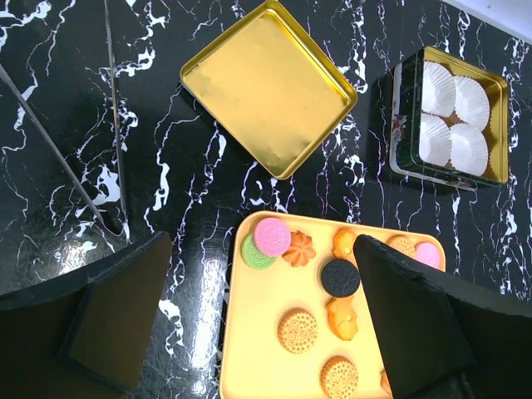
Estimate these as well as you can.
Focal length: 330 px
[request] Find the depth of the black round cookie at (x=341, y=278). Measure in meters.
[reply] 0.387
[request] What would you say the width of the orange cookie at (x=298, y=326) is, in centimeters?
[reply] 4.7
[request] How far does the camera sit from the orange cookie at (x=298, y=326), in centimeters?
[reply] 37.0
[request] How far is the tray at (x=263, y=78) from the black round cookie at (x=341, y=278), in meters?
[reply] 0.263
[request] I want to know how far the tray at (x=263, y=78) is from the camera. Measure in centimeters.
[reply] 40.3
